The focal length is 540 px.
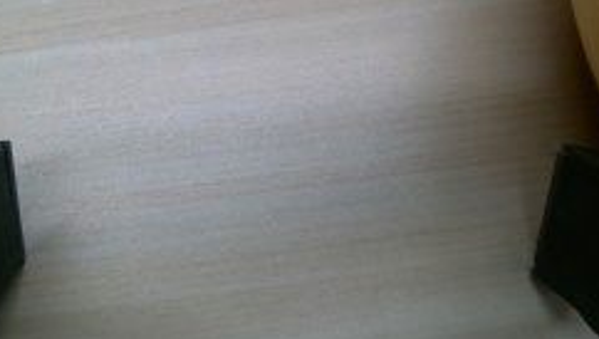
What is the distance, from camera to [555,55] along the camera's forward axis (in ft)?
0.410

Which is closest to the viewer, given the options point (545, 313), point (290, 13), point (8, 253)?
point (8, 253)

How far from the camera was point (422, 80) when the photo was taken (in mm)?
119

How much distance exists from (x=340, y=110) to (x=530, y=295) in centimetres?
4.9

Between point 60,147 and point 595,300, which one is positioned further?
point 60,147

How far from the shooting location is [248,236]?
0.337 feet

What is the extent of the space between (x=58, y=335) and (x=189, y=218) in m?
0.031

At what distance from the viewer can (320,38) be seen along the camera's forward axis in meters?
0.121

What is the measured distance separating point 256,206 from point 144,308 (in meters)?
0.028

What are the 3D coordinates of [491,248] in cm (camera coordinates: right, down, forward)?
(3.5, 1.5, 10.7)

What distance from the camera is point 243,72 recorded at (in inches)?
4.56

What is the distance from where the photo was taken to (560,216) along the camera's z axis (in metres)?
0.087

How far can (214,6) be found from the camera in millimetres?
122

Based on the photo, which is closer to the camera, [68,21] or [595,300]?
[595,300]

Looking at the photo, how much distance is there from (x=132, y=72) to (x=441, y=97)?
0.067m

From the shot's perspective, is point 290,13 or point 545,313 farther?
point 290,13

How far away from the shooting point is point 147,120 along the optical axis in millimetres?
109

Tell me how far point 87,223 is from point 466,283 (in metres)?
0.071

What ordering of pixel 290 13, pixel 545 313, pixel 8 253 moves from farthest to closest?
1. pixel 290 13
2. pixel 545 313
3. pixel 8 253

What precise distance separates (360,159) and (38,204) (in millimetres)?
65

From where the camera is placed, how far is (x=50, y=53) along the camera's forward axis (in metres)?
0.113

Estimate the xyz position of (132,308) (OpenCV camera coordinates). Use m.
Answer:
(-0.030, 0.025, 0.095)

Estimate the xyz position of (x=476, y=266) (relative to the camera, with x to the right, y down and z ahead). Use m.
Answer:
(0.032, 0.018, 0.105)
